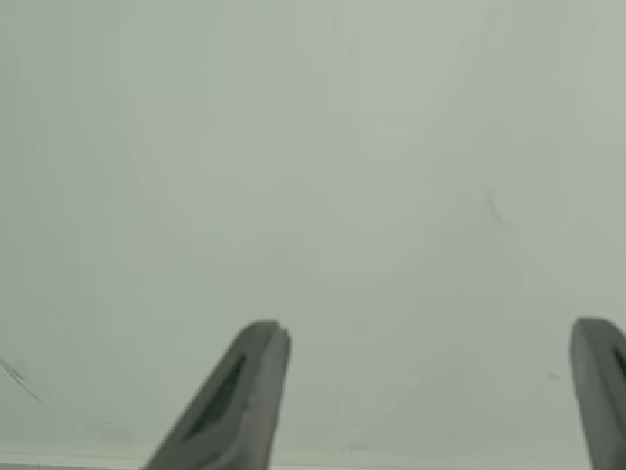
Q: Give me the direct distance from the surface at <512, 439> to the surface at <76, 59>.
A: My estimate is 0.528 meters.
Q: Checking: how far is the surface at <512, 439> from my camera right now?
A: It's roughly 0.674 meters from the lens.
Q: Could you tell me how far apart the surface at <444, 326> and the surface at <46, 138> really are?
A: 0.381 meters or so.
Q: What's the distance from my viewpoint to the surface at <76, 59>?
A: 0.589 meters or so.
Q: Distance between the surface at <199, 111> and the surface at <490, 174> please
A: Somewhere around 0.244 meters.
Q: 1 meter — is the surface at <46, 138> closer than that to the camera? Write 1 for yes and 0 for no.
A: 1
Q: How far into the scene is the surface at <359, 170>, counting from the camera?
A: Looks like 0.589 meters.
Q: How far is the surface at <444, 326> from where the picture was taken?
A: Roughly 0.634 meters from the viewpoint.
